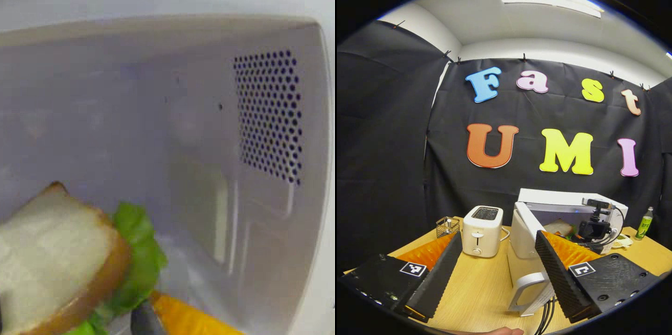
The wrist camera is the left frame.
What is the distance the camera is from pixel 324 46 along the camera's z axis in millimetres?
101

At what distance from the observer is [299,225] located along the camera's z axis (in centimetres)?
14.1

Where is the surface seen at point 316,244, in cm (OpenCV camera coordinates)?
(6.7, 3.6, 13.1)

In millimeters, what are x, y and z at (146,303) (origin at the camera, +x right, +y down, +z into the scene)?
(-5, 64, 130)

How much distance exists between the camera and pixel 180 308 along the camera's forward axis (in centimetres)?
12.8

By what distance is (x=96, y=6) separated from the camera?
6.7cm

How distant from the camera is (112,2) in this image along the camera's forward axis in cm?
6.8

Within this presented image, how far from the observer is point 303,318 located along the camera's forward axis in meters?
0.145

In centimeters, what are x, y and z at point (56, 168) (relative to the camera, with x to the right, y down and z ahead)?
(-10.2, 0.1, 29.5)

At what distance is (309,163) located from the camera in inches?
5.03

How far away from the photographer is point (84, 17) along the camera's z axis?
0.219 feet

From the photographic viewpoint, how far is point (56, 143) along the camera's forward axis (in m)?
0.287
